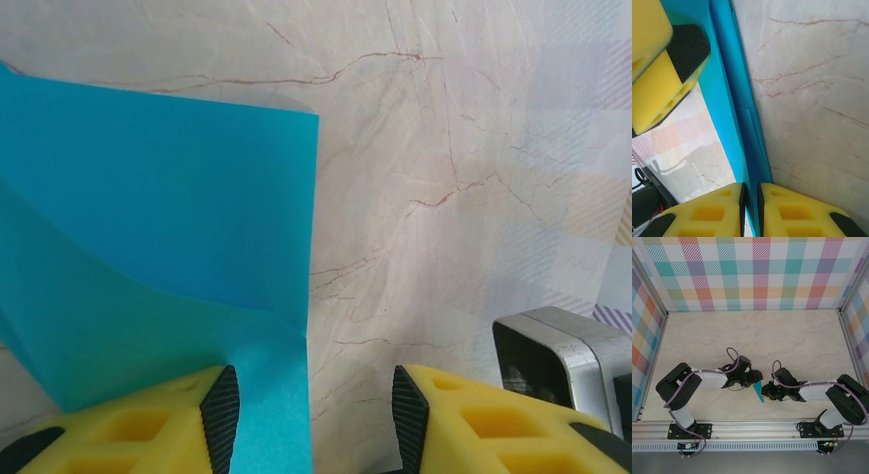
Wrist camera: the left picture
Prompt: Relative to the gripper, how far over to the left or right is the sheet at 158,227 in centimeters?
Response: Left: 3 centimeters.

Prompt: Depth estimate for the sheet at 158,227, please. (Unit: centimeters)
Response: Roughly 7 centimeters.

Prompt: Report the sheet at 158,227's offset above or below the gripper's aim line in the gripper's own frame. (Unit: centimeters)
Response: Up: 4 centimeters.

